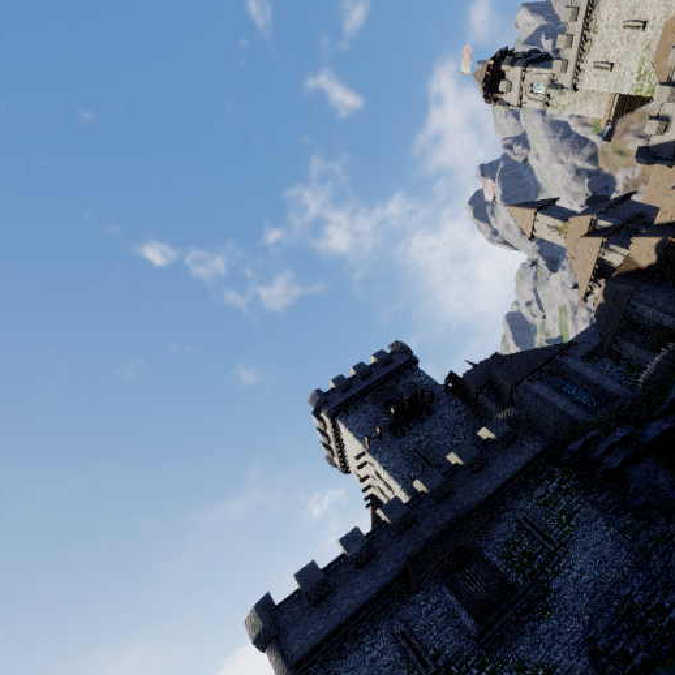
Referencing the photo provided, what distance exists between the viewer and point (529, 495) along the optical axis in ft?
80.1

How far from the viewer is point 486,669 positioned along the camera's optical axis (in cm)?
1873

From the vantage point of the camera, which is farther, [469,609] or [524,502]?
[524,502]

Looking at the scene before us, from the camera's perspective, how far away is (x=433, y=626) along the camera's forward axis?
2033 cm

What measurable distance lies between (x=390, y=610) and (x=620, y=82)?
60094 mm

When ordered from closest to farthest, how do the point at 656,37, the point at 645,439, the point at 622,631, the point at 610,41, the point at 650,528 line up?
the point at 622,631, the point at 650,528, the point at 645,439, the point at 656,37, the point at 610,41

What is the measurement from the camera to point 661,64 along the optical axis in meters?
44.3

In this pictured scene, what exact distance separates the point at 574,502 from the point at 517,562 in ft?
17.0

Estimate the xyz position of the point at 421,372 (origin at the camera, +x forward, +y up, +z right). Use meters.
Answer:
(40.54, -3.52, 8.43)

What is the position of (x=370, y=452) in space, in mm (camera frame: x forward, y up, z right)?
(34767, -9850, 2960)

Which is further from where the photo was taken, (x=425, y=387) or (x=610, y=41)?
(x=610, y=41)

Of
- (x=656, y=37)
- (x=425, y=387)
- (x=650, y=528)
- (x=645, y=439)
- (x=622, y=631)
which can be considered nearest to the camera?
(x=622, y=631)

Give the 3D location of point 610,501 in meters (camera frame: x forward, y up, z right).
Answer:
(23.35, -9.57, 15.96)

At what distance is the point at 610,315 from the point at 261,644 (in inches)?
1383

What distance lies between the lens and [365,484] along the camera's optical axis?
1603 inches

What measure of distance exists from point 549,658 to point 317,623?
11192 millimetres

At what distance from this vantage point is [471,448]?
26360 millimetres

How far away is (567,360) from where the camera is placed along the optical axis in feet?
103

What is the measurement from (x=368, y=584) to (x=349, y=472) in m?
21.5

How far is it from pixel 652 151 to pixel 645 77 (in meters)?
9.35

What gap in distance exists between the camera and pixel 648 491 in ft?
74.7

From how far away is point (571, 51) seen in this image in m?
51.3

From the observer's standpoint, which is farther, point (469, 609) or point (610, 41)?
point (610, 41)
